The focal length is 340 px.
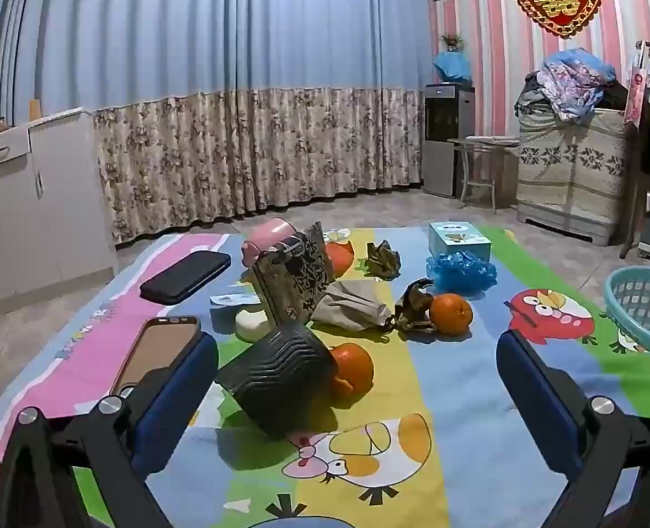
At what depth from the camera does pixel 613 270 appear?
1344 mm

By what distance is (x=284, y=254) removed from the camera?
36.2 cm

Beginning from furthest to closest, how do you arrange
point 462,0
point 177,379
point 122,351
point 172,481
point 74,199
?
point 462,0
point 74,199
point 122,351
point 172,481
point 177,379

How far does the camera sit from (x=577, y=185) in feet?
5.44

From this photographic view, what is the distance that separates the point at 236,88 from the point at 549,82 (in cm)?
214.0

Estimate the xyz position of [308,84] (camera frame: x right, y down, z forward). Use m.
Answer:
(-0.151, -1.404, 2.415)

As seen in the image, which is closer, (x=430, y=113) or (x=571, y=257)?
(x=571, y=257)

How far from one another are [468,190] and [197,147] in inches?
87.23

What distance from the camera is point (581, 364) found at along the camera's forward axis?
9.94 inches

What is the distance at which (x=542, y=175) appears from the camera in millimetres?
1875

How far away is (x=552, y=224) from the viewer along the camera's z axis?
6.260ft

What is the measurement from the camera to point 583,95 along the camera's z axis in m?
1.41

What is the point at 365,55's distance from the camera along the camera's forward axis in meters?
2.52

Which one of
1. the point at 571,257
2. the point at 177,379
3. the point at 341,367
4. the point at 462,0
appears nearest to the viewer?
the point at 177,379

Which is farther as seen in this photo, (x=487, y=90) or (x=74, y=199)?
(x=487, y=90)

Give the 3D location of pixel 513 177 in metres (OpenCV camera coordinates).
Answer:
(1.505, -0.682, 2.374)

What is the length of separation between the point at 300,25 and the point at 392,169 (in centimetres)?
154.3

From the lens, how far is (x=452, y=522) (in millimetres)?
148

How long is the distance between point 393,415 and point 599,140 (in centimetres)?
214.6

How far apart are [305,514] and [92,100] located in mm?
2448

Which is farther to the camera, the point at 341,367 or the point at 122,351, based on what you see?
the point at 122,351

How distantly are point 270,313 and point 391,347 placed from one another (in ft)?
0.42

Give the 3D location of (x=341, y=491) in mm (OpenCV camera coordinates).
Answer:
(7, 144, 180)
